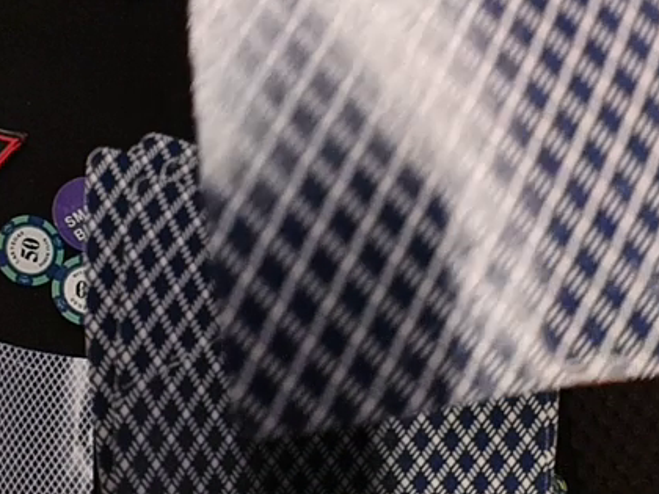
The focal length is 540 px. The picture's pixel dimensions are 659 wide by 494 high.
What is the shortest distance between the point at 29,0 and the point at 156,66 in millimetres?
104

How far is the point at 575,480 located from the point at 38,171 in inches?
21.34

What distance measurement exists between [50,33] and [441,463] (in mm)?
349

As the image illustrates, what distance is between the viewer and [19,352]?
0.779 ft

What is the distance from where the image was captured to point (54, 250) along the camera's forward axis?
0.266 meters

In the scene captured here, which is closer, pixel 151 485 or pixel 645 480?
pixel 151 485

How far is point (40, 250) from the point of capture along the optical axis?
0.261 m

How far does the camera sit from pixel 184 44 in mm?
374

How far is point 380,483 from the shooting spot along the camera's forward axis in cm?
6.4

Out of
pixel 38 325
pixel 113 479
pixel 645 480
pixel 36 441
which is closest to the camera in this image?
pixel 113 479

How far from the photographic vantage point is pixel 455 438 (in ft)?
0.220

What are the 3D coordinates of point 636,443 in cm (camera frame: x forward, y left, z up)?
(42.9, -29.1, -19.0)

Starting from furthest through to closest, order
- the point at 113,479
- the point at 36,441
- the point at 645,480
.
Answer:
the point at 645,480 > the point at 36,441 > the point at 113,479

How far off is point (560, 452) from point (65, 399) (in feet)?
1.522

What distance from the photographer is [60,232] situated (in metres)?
0.272

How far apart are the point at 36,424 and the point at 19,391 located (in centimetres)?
1.9

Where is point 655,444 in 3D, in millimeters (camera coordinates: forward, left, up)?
(413, -303, -188)

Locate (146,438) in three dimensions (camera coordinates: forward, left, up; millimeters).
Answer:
(55, 21, -21)

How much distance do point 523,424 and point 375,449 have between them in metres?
0.021

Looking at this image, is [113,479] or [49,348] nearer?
[113,479]

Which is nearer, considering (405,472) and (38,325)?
(405,472)

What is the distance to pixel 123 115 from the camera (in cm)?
32.1

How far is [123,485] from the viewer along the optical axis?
0.172 feet
